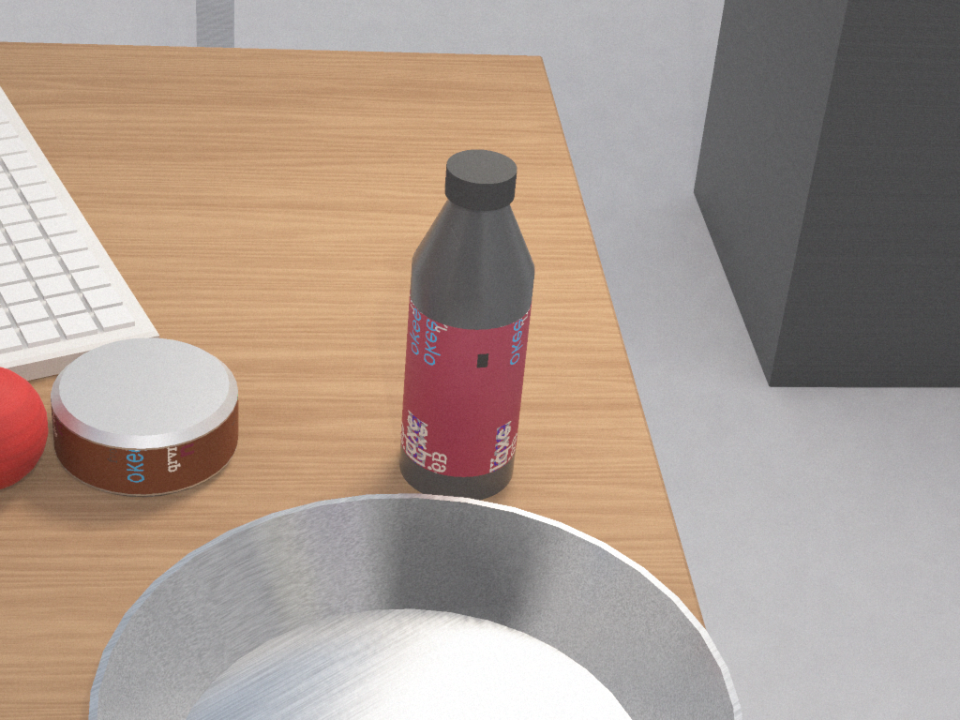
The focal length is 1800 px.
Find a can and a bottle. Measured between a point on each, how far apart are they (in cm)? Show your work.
Can: pixel (144, 416), depth ~ 80.6 cm
Bottle: pixel (467, 335), depth ~ 77.5 cm
Offset across the image ~ 14.9 cm
Depth offset = 80.6 - 77.5 = 3.1 cm
Total distance = sqrt(offset across the image**2 + depth offset**2) = sqrt(14.9**2 + 3.1**2) = 15.2 cm
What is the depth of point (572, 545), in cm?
74.6
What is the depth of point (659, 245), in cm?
227.1
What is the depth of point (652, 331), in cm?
210.7
